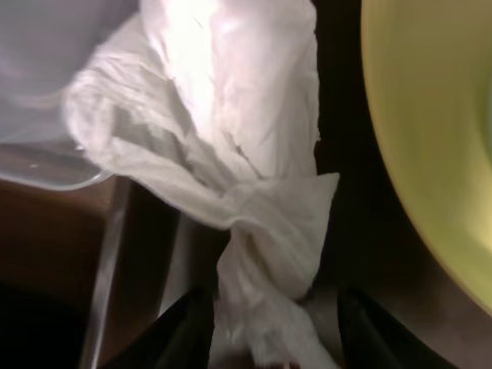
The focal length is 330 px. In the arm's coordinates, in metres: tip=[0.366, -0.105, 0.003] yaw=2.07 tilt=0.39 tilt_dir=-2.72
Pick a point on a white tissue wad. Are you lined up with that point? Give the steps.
White tissue wad: at (191, 109)
Going straight down, the gripper lands at: (268, 303)
Gap right in the image ~ -0.021 m
Gap up in the image ~ 0.054 m
Image right, in the arm's axes = (cos(yaw), sin(yaw)) = (cos(2.07), sin(2.07)) = (-0.479, 0.878)
Image up, in the arm's axes = (-sin(yaw), cos(yaw)) = (-0.878, -0.479)
Move = gap right * image right + gap up * image up = -0.021 * (-0.479, 0.878) + 0.054 * (-0.878, -0.479) = (-0.037, -0.044) m
Target = tip + move = (0.366, -0.105) + (-0.037, -0.044) = (0.329, -0.149) m
Length of the move = sqrt((-0.037)**2 + (-0.044)**2) = 0.057 m
Lined up (within 0.02 m)? 0.057 >= 0.02, so no
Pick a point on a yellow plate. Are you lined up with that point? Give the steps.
Yellow plate: at (432, 40)
Going straight down, the gripper lands at: (268, 303)
Gap right in the image ~ 0.046 m
Gap up in the image ~ 0.075 m
Image right, in the arm's axes = (cos(yaw), sin(yaw)) = (cos(2.07), sin(2.07)) = (-0.479, 0.878)
Image up, in the arm's axes = (-sin(yaw), cos(yaw)) = (-0.878, -0.479)
Move = gap right * image right + gap up * image up = 0.046 * (-0.479, 0.878) + 0.075 * (-0.878, -0.479) = (-0.088, 0.004) m
Target = tip + move = (0.366, -0.105) + (-0.088, 0.004) = (0.278, -0.101) m
Length of the move = sqrt((-0.088)**2 + 0.004**2) = 0.088 m
Lined up (within 0.02 m)? 0.088 >= 0.02, so no
